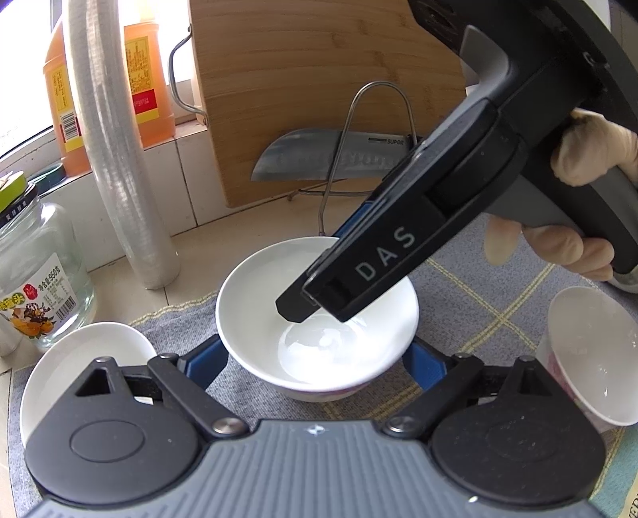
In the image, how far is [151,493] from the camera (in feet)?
0.116

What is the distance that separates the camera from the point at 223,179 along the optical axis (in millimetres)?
229

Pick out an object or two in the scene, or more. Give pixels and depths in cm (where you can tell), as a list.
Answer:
- white bowl [319, 315]
- grey checked mat [479, 287]: 23.2 cm

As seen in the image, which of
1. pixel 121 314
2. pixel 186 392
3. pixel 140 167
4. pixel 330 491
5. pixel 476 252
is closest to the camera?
pixel 330 491

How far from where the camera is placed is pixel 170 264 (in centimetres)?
25.2

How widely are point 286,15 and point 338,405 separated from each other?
0.323 m

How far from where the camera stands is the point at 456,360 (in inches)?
3.83

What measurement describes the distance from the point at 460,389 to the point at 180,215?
0.318m

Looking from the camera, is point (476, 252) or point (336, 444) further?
point (476, 252)

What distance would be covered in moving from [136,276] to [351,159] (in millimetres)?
244

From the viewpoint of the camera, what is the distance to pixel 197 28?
174 mm

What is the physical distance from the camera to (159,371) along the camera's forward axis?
83 mm

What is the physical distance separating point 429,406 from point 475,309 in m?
0.178

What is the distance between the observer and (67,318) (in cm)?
18.8

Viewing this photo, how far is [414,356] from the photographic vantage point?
123mm

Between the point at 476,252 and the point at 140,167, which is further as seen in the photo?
the point at 476,252

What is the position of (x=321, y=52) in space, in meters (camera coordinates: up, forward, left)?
(0.206, 0.229, -0.006)

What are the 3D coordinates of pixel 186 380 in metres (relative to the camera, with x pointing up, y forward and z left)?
(-0.034, 0.080, 0.039)
